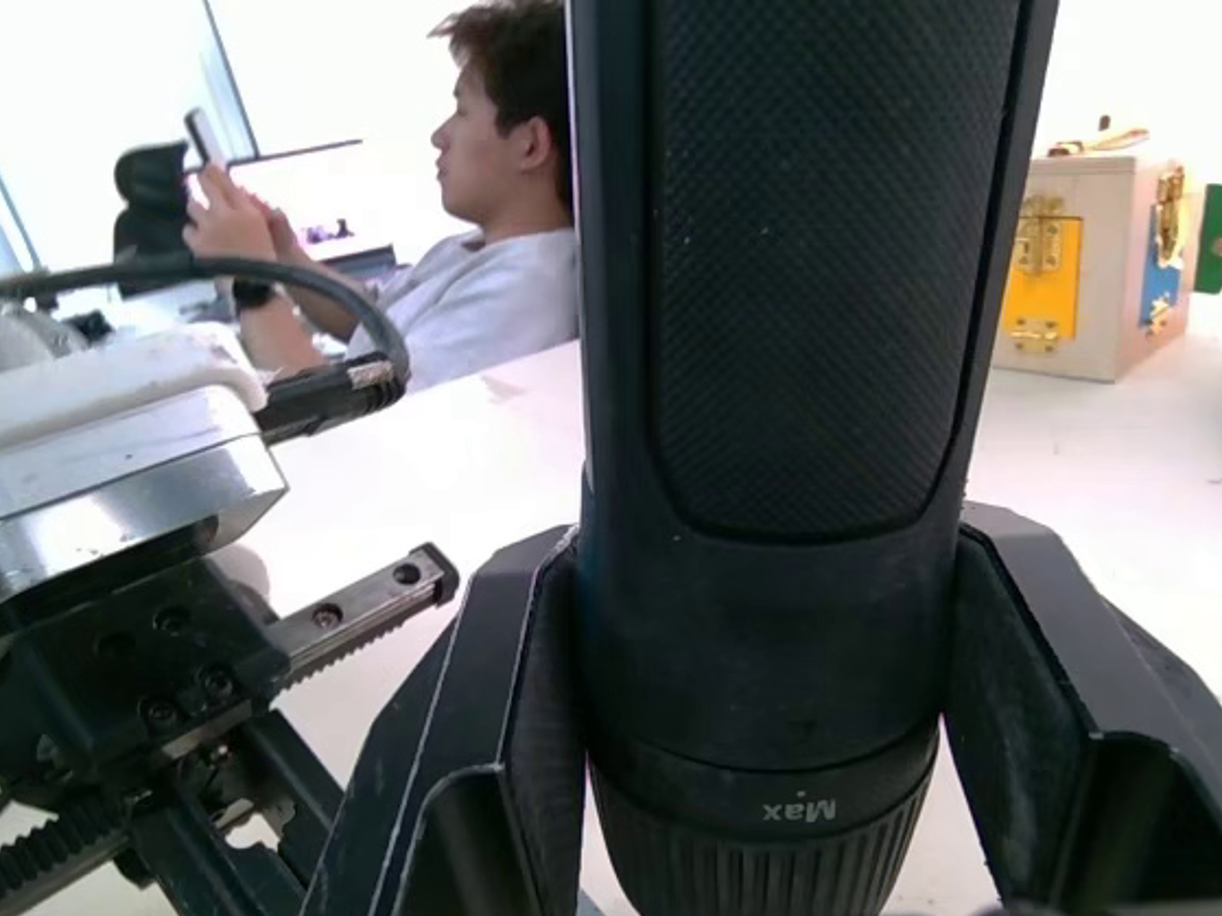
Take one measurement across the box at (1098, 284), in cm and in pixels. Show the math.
Physical span ≈ 13.0 cm
Endpoints: (1082, 377), (1122, 151)
Apparent span = √((1122 - 1082)² + (377 - 151)²) = 230 px
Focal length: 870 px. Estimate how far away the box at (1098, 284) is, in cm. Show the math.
Depth = focal length × physical span / apparent span = 870 × 13.0 / 230 = 49.2 cm
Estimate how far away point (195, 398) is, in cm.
12.9
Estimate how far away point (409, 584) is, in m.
0.187
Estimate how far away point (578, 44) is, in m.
0.062
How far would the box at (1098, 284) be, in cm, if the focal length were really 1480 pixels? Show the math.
Depth = focal length × physical span / apparent span = 1480 × 13.0 / 230 = 83.7 cm
